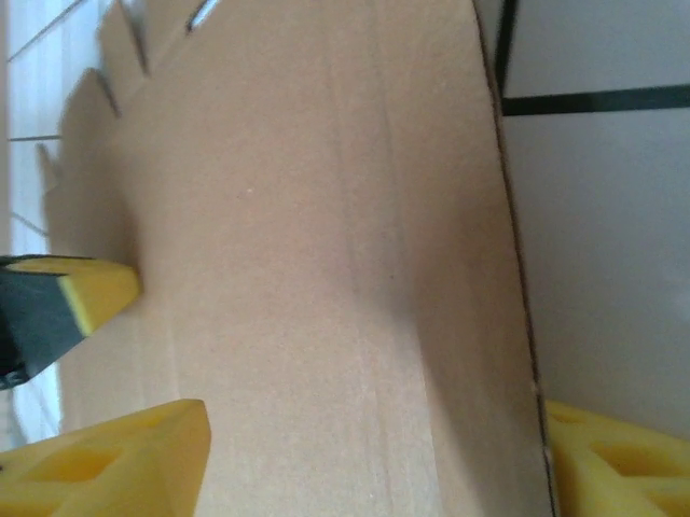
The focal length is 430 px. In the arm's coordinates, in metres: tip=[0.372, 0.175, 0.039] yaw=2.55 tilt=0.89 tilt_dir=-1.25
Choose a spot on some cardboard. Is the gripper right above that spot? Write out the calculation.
Cardboard: pixel (323, 269)
Spot straight below the gripper: (423, 394)
Error right in the image ≈ -0.038 m
Error up in the image ≈ 0.035 m
Image right, in the arm's axes = (cos(yaw), sin(yaw)) = (cos(2.55), sin(2.55)) = (-0.830, 0.558)
Image up, in the arm's axes = (-sin(yaw), cos(yaw)) = (-0.558, -0.830)
Move = error right · image right + error up · image up = -0.038 · (-0.830, 0.558) + 0.035 · (-0.558, -0.830) = (0.012, -0.050) m
New position = tip + move = (0.372, 0.175) + (0.012, -0.050) = (0.384, 0.125) m
Distance to move = √(0.012² + (-0.050)²) = 0.051 m
Lined up (within 0.02 m)? 0.051 ≥ 0.02, so no
